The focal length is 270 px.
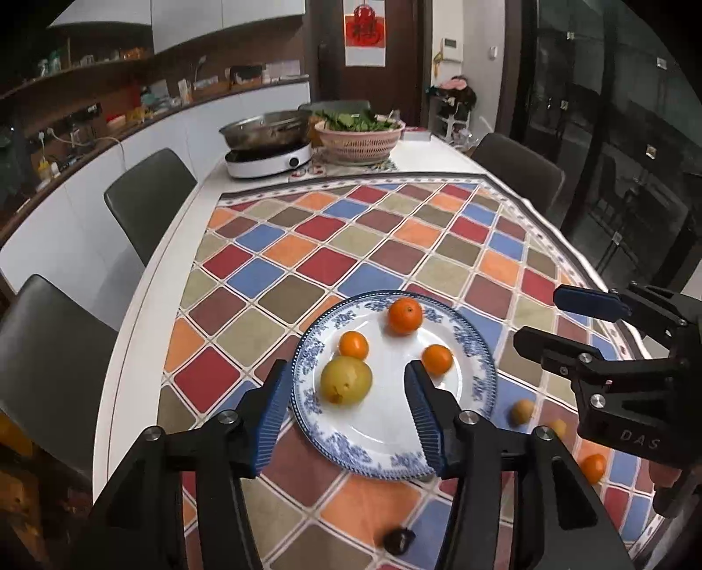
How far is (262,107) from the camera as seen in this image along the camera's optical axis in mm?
1370

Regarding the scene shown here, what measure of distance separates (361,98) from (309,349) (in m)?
2.29

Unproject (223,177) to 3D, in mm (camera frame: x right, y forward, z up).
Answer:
(-371, 681, 359)

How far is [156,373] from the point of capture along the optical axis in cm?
27.3

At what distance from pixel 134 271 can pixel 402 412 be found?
47.84 inches

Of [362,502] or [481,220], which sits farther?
[481,220]

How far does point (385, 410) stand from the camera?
0.25m

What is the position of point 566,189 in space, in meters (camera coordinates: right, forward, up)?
(1.264, 1.088, 0.631)

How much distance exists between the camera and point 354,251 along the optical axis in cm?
41.6

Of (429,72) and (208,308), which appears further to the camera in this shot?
(429,72)

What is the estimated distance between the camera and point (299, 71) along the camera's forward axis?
1388 mm

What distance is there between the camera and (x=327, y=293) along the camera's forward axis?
35.6 cm

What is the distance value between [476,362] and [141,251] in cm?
78.6

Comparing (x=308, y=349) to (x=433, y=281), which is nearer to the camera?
(x=308, y=349)

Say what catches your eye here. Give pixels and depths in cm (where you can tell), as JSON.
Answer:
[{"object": "hotpot cooker", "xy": [268, 149], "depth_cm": 59.5}, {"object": "blue-and-white plate", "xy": [476, 347], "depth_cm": 27.9}, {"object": "yellow pear", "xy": [345, 380], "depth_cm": 22.4}, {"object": "dark fruit", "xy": [397, 539]}]

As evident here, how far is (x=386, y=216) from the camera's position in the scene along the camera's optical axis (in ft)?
1.59

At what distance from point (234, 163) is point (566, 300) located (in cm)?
73.0

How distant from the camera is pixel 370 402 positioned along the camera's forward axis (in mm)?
253
